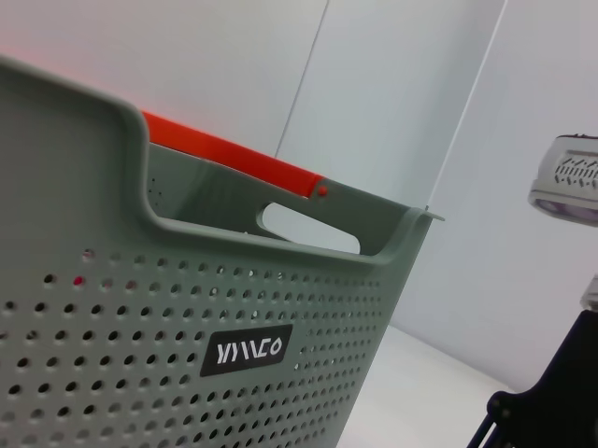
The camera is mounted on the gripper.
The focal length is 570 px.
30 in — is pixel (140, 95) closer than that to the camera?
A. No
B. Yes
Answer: B.
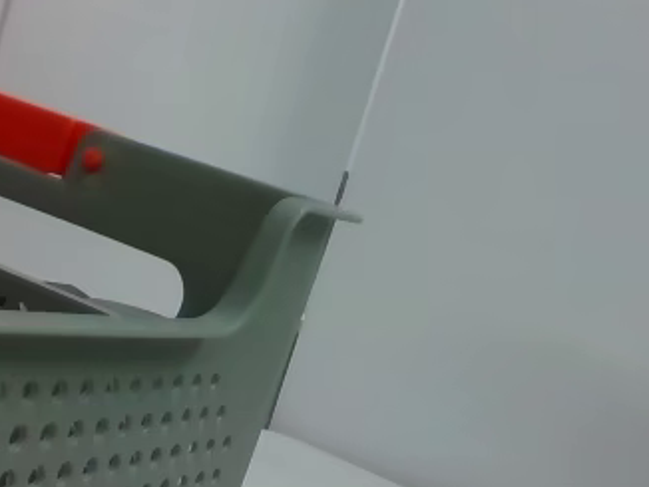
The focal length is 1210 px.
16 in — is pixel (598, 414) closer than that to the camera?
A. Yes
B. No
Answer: B.
